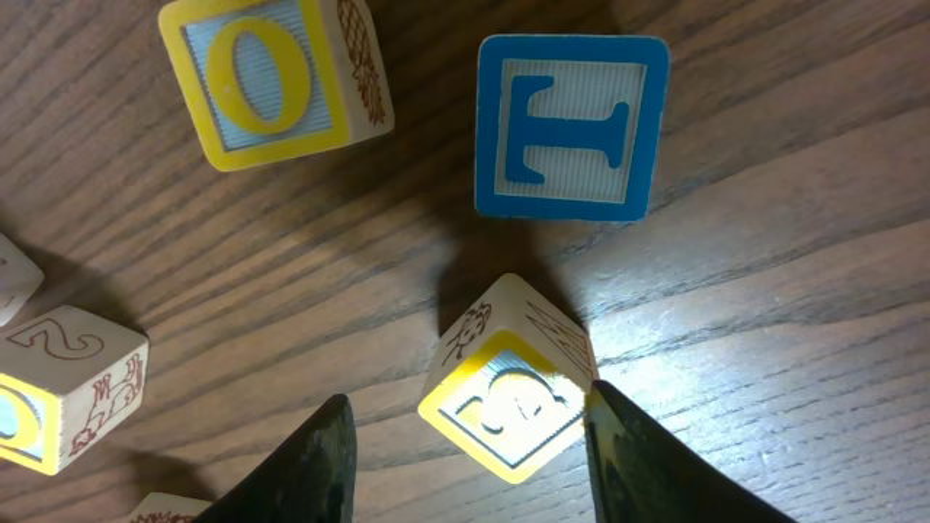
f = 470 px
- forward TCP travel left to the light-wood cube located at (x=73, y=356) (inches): 1.3
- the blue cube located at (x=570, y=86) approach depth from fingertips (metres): 0.009
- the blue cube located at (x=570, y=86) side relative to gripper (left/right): right
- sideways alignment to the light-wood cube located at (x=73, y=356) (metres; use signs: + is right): -0.107
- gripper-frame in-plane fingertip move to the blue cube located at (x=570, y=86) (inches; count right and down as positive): 0.7, -2.6
